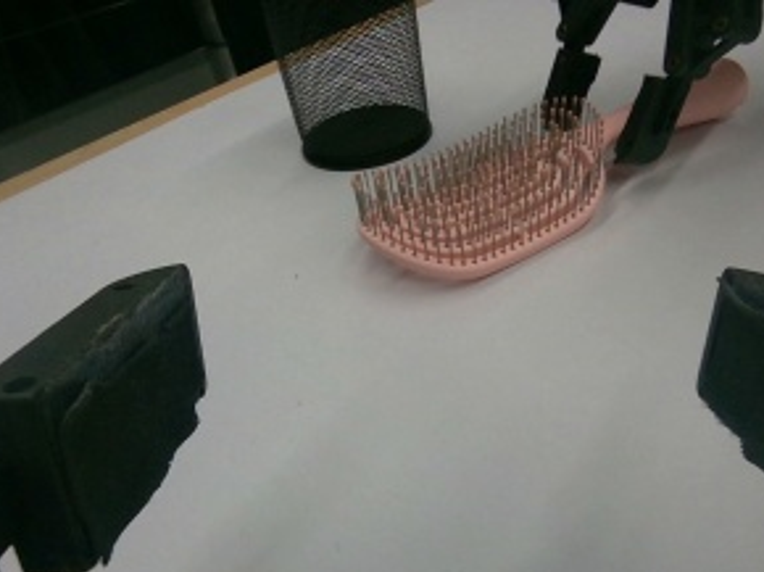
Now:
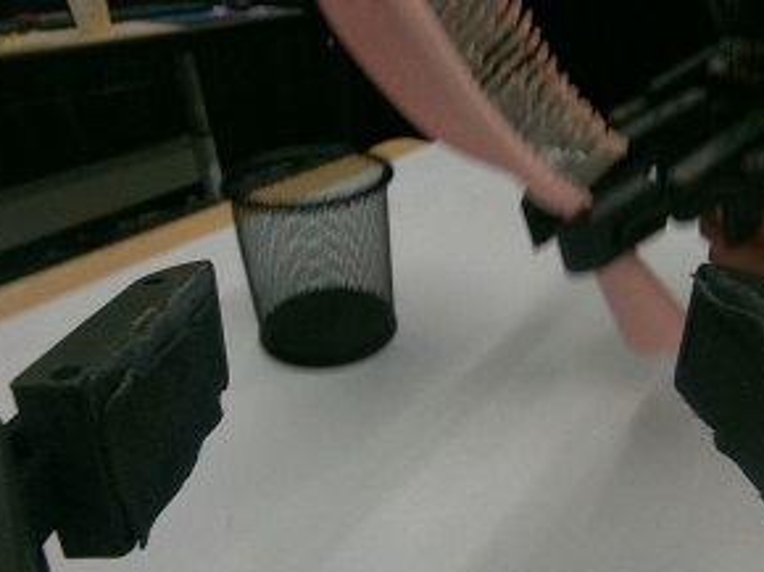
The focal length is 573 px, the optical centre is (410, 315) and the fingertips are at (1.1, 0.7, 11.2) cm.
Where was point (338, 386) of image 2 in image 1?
[374, 185]
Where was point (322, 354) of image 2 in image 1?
[360, 157]
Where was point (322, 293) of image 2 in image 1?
[360, 111]
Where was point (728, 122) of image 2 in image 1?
out of view
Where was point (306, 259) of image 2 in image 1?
[344, 87]
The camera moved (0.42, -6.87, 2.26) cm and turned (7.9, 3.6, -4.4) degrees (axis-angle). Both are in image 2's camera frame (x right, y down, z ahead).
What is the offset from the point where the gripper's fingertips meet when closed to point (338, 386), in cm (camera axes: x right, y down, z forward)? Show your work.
Match in image 1: (374, 185)
Lens distortion: small
Without the rotation = (374, 185) rotated by (-7.9, -3.6, 4.4) degrees = (346, 262)
Shift in y = 262 - 386 = -124 px
Pixels from centre = 262 - 315 = -53 px
Depth = (focal length * move down - pixels from centre * move ahead) / shift = (573 * (-6.87) - (-53) * 2.26) / (-124) = (-3936.51 - (-119.78)) / (-124) = -3816.73 / (-124) = 30.8 cm
Right of the camera = (x - centre x) * depth / focal length = (338 - 410) * 30.8 / 573 = -3.9 cm
Down from the camera = (y - centre y) * depth / focal length = (386 - 315) * 30.8 / 573 = 3.8 cm
Offset = (right, down, depth) - fingertips = (-3.9, 3.8, 30.8) - (1.1, 0.7, 11.2) = (-5.0, 3.1, 19.6) cm
If I closed now, would that point be between the fingertips? no
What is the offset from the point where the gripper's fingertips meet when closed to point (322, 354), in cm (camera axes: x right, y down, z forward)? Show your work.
Match in image 1: (360, 157)
Lens distortion: small
Without the rotation = (360, 157) rotated by (-7.9, -3.6, 4.4) degrees = (334, 234)
Shift in y = 234 - 354 = -120 px
Pixels from centre = 234 - 315 = -81 px
Depth = (focal length * move down - pixels from centre * move ahead) / shift = (573 * (-6.87) - (-81) * 2.26) / (-120) = (-3936.51 - (-183.06)) / (-120) = -3753.45 / (-120) = 31.3 cm
Right of the camera = (x - centre x) * depth / focal length = (322 - 410) * 31.3 / 573 = -4.8 cm
Down from the camera = (y - centre y) * depth / focal length = (354 - 315) * 31.3 / 573 = 2.1 cm
Offset = (right, down, depth) - fingertips = (-4.8, 2.1, 31.3) - (1.1, 0.7, 11.2) = (-5.9, 1.4, 20.1) cm
If I closed now, would that point be between the fingertips? no
